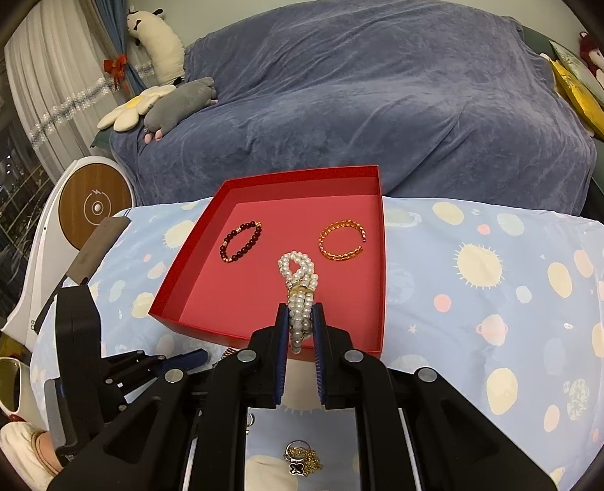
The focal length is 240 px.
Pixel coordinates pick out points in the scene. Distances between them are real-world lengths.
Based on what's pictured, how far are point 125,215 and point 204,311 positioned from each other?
1.474ft

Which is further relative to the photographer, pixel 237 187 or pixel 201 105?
pixel 201 105

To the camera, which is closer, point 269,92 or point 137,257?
point 137,257

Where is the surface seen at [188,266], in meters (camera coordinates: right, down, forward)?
(-0.149, 0.028, 0.288)

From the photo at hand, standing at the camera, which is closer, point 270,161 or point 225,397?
point 225,397

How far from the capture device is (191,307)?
273 mm

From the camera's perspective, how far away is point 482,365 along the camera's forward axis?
15.3 centimetres

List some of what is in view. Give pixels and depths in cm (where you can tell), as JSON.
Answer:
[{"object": "pearl bracelet", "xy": [299, 283]}, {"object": "brown phone-like slab", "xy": [97, 248], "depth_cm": 41.4}, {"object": "clover-pendant chain", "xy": [302, 462]}, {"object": "blue-covered sofa", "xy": [358, 104], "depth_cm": 63.2}, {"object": "dark bead bracelet", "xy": [240, 242]}, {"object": "red tray", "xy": [175, 267], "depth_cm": 26.6}]

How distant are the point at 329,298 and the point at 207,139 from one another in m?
0.830

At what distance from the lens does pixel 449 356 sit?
0.172 metres

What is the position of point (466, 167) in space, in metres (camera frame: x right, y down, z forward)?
(0.500, -0.238, 0.578)

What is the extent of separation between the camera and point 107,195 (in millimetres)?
886

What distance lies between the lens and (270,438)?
0.521 ft

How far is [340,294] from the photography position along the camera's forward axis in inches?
9.58

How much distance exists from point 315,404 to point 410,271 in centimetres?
16.7

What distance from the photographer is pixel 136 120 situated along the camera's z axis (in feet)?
2.980

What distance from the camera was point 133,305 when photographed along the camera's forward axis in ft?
0.964

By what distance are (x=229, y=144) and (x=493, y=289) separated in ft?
2.839
